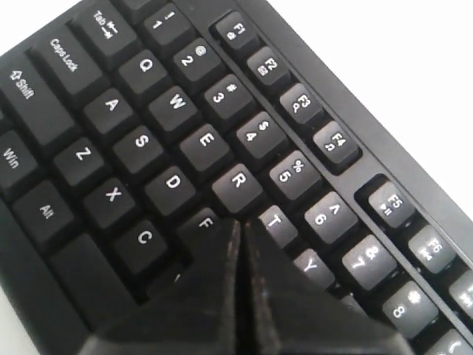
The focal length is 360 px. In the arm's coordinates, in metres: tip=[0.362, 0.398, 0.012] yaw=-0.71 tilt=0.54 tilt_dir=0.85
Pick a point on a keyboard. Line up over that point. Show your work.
Keyboard: at (199, 116)
Where the gripper would land: (240, 263)
Gap right in the picture ~ -0.017 m
Gap up in the picture ~ 0.053 m
Picture right, in the arm's axes = (cos(yaw), sin(yaw)) = (cos(-0.71), sin(-0.71)) = (0.758, -0.652)
Picture up, in the arm's axes = (-sin(yaw), cos(yaw)) = (0.652, 0.758)
Move = gap right * picture right + gap up * picture up = -0.017 * (0.758, -0.652) + 0.053 * (0.652, 0.758) = (0.022, 0.051) m
Goal = tip + move = (0.362, 0.398) + (0.022, 0.051) = (0.384, 0.449) m
Distance to move = sqrt(0.022**2 + 0.051**2) = 0.056 m
Lined up before moving (within 0.02 m)? 0.056 >= 0.02, so no
